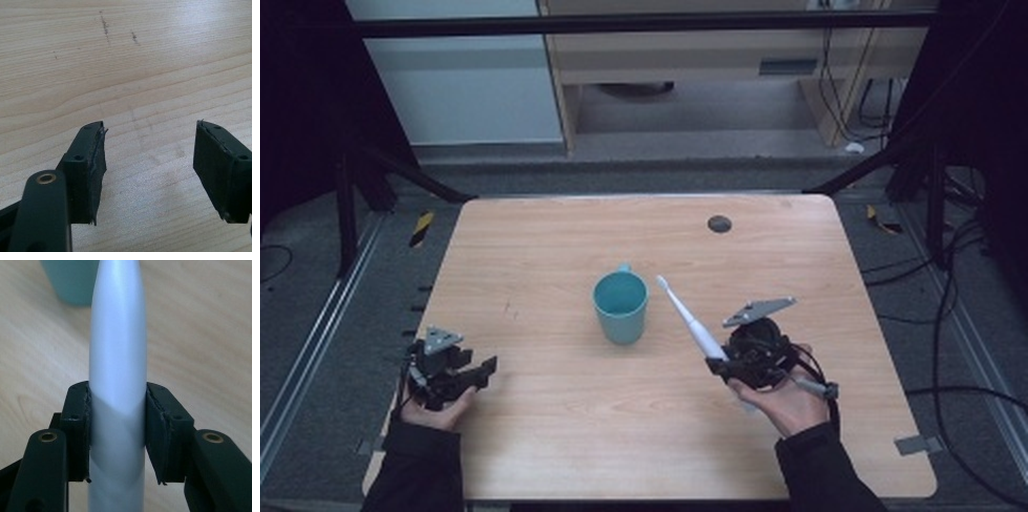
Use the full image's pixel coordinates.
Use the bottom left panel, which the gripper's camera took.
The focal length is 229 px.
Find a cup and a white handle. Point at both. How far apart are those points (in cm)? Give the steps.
Cup: pixel (70, 280), depth ≈ 22.0 cm
White handle: pixel (118, 381), depth ≈ 8.7 cm
Gap across the image ≈ 10.5 cm
Depth gap = 22.0 - 8.7 = 13.3 cm
Total distance = √(gap across the image² + depth gap²) = √(10.5² + 13.3²) = 16.9 cm
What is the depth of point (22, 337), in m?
0.24
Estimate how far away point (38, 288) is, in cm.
26.6
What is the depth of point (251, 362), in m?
0.21
